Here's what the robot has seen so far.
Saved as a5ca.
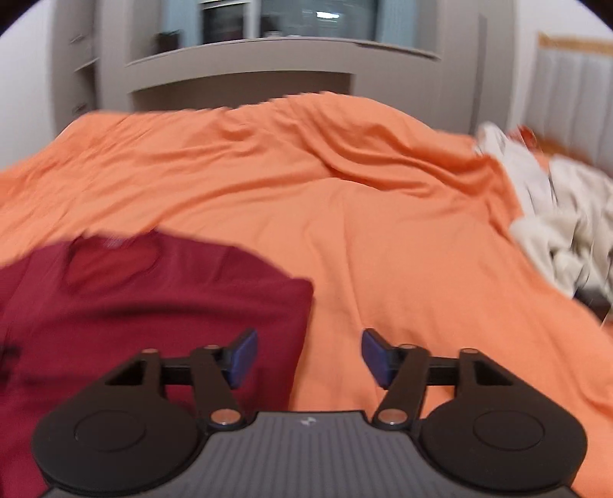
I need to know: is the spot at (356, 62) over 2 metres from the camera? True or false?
false
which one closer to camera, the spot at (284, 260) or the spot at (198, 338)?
the spot at (198, 338)
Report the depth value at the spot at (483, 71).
1.139 metres
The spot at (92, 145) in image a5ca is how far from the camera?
0.794 metres
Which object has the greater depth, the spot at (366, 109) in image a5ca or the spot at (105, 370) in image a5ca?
the spot at (366, 109) in image a5ca
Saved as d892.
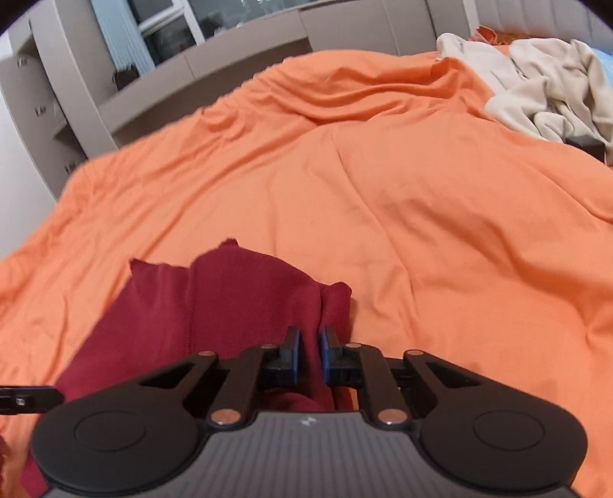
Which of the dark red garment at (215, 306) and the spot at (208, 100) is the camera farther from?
the spot at (208, 100)
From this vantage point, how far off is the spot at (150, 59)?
1.440 metres
